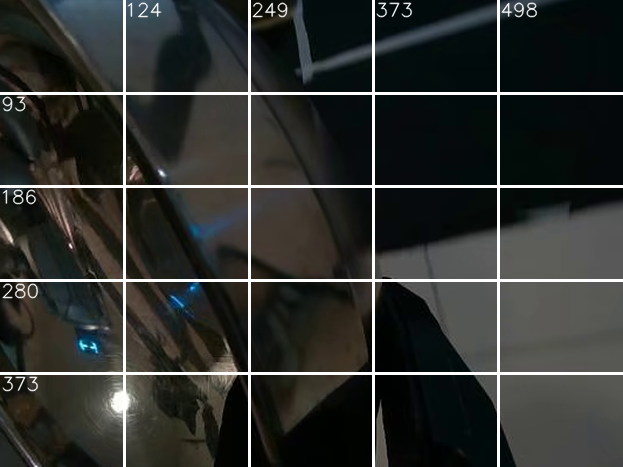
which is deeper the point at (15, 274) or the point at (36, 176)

point at (15, 274)

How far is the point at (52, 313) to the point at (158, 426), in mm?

74

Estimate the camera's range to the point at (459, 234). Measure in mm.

844

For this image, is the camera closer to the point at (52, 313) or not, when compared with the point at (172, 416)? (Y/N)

N

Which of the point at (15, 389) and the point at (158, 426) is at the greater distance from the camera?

point at (15, 389)

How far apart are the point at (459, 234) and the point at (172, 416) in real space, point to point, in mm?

747

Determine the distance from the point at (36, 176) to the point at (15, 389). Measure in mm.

105

